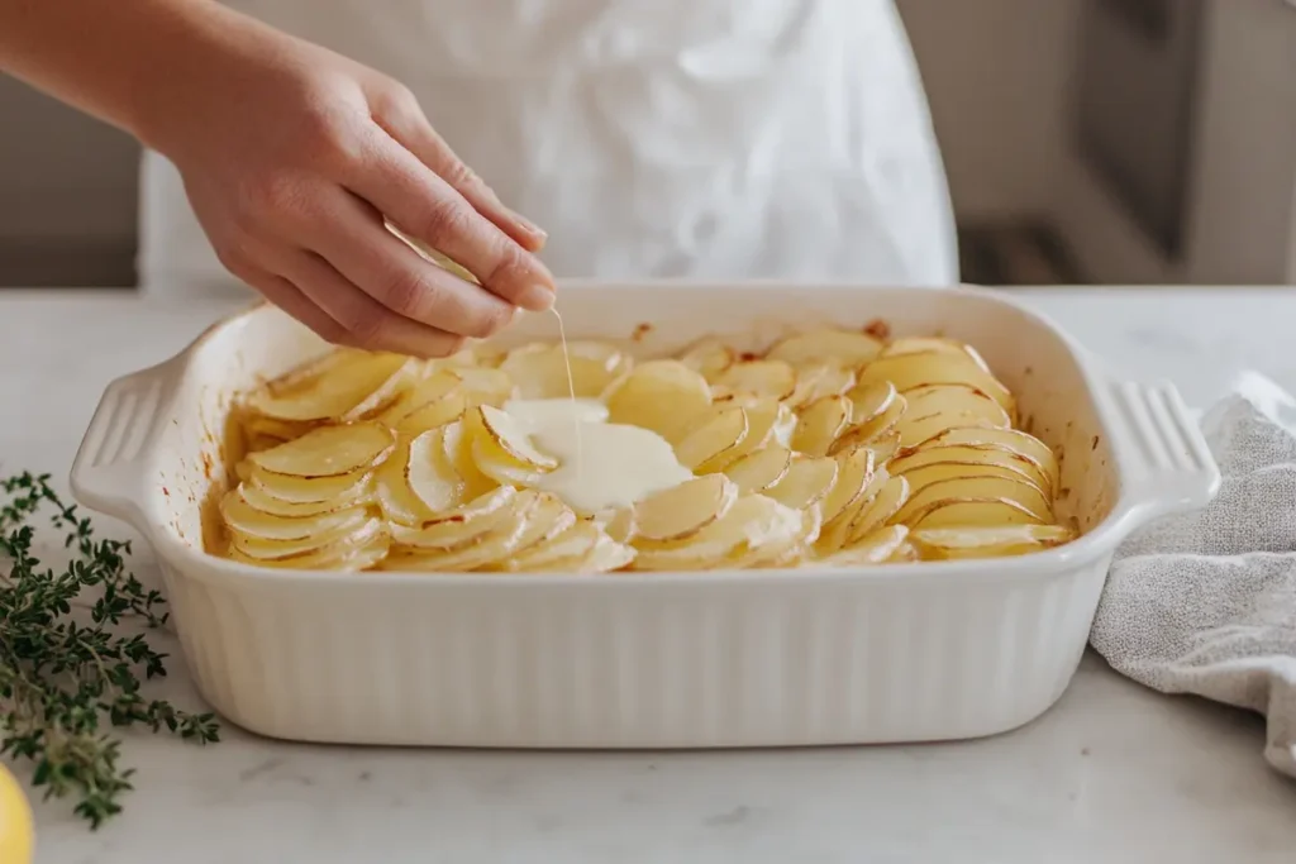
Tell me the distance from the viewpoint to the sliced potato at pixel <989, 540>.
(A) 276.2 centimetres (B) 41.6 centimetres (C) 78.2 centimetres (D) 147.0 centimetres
C
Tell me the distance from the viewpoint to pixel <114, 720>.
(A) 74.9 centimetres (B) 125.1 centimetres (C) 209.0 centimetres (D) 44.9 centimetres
A
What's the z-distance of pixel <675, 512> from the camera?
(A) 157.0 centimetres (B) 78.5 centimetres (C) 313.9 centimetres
B
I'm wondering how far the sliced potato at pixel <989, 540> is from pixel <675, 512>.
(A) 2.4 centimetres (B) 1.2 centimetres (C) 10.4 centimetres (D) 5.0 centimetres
C
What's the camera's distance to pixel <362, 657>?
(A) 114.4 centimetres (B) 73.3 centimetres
B
